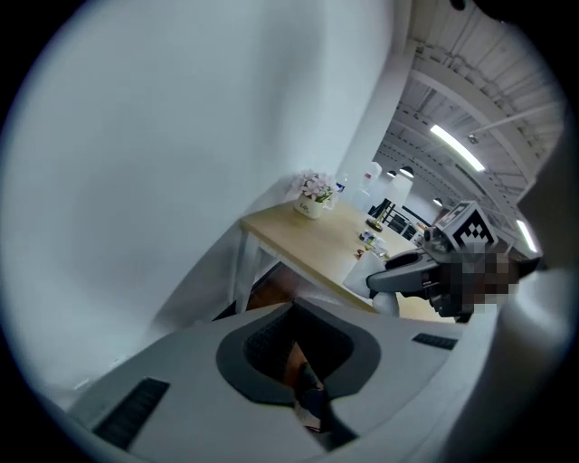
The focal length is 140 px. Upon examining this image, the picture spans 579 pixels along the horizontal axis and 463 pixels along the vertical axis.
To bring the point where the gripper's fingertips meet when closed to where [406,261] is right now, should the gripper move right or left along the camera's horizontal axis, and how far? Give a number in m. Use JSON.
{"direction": "right", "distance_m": 0.186}

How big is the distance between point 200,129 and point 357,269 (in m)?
0.352

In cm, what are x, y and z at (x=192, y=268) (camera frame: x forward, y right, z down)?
(32.6, -28.2, 11.5)

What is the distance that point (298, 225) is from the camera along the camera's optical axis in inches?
19.55

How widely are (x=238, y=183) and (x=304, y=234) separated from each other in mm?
263

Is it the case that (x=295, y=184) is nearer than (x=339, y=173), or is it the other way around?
(x=295, y=184)

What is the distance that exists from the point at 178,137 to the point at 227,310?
34.68 inches

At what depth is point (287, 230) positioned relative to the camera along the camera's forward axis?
1.459 ft

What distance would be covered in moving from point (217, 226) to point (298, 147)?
1.299 ft

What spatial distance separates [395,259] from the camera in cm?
20.4

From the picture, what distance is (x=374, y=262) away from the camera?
0.631 ft

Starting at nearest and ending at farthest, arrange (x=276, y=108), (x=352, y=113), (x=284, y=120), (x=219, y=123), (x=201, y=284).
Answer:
(x=219, y=123)
(x=276, y=108)
(x=284, y=120)
(x=201, y=284)
(x=352, y=113)

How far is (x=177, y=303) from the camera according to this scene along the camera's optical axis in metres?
0.323

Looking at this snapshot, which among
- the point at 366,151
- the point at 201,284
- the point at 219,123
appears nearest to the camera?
the point at 219,123

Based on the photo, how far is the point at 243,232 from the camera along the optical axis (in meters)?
0.467

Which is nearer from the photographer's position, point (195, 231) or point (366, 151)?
point (195, 231)

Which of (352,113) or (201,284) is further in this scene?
(352,113)

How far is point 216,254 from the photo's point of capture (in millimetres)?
396

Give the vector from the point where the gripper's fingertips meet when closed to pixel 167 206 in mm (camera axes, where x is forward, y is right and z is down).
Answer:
(90, -239, -92)

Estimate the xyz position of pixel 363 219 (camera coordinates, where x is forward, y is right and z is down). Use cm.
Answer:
(92.3, 51.6, -5.9)

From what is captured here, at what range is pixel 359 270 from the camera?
0.194 m

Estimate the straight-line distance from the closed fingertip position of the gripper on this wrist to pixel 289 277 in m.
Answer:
1.198

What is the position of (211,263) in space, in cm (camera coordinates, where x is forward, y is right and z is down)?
(39.3, -26.0, 11.6)

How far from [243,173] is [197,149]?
0.452 feet

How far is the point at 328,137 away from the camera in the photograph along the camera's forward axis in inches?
25.33

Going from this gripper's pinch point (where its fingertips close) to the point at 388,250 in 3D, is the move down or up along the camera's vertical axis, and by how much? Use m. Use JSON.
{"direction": "down", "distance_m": 0.068}

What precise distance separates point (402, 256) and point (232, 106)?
1.361 ft
